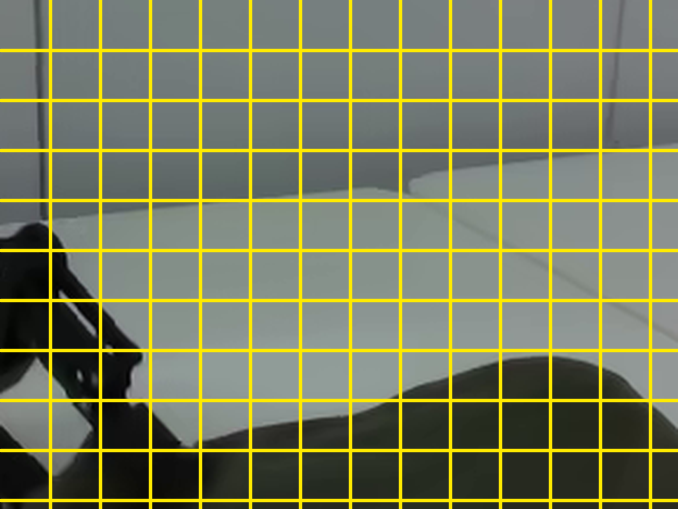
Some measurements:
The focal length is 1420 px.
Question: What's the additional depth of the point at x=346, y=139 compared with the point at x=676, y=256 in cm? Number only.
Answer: 15.4

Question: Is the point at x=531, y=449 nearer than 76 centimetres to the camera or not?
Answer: Yes.

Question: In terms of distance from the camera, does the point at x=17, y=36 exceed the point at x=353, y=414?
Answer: Yes.

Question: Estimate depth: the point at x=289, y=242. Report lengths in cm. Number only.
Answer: 75.1

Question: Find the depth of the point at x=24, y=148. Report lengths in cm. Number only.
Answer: 82.3

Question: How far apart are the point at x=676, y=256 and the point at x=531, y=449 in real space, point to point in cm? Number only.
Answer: 27.5

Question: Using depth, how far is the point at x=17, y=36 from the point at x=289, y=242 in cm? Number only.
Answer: 20.3

